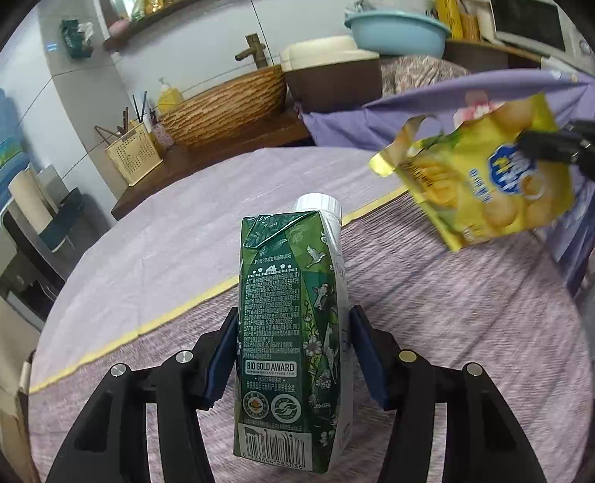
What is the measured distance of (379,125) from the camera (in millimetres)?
475

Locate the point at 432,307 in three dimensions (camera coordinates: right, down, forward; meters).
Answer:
(0.099, 0.048, 0.151)

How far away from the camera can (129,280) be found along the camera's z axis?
0.840 ft

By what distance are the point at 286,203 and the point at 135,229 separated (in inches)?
10.97

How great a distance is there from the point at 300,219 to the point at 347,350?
6.2 cm

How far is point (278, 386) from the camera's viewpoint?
2.99 inches

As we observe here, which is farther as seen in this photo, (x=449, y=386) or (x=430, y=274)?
(x=430, y=274)

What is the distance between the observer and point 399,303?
6.36 inches

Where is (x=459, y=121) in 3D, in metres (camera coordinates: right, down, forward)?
(0.383, -0.289, 0.416)

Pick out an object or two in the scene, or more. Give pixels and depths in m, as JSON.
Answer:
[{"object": "green milk carton", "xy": [292, 316], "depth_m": 0.088}, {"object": "wrapper", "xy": [486, 180], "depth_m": 0.113}]

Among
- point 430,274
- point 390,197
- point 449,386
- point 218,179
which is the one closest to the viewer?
point 449,386

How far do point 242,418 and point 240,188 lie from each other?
11.99 inches

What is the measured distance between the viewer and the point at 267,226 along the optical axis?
0.112 m

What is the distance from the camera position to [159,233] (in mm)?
312

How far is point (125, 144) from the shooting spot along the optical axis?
0.525 metres

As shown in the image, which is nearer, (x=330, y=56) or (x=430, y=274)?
(x=430, y=274)

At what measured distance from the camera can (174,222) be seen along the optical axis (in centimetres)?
32.1

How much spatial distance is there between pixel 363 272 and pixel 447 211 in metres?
0.084
